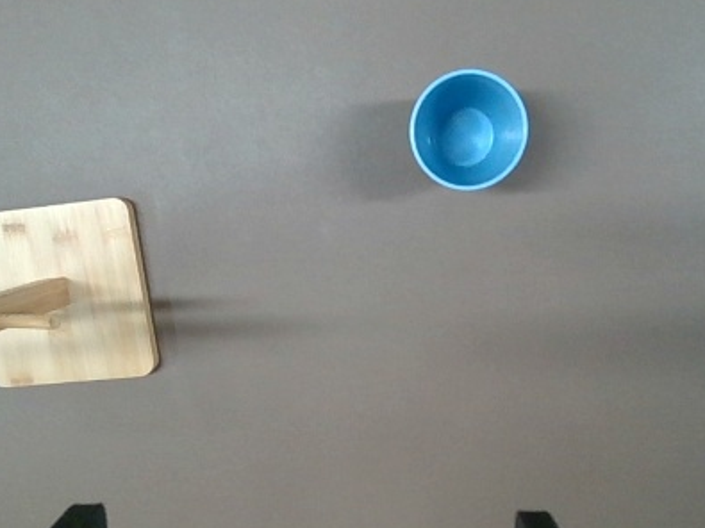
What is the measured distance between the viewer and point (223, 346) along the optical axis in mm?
617

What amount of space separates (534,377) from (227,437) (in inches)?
11.04

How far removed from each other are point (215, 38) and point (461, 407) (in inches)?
14.84

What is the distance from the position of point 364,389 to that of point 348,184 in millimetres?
180

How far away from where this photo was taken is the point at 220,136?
591 mm

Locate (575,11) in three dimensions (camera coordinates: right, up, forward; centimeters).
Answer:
(17.5, 19.8, 54.7)

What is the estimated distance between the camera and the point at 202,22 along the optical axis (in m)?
0.580

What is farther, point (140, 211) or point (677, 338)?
point (140, 211)

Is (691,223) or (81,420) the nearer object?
(691,223)

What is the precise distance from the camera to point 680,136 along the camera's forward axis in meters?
0.551

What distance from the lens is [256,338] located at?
613 mm

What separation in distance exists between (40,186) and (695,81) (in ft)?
1.824

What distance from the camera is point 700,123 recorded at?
21.57 inches

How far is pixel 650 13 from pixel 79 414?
23.67 inches

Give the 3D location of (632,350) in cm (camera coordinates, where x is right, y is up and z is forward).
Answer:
(23.6, -7.3, 57.7)

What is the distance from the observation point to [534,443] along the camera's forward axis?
1.960 ft

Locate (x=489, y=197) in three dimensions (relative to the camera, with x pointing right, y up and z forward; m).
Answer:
(0.113, 0.055, 0.574)

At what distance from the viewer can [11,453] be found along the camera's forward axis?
65.6 cm

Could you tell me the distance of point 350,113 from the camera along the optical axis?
57.7 cm

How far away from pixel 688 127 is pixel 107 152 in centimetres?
48.2
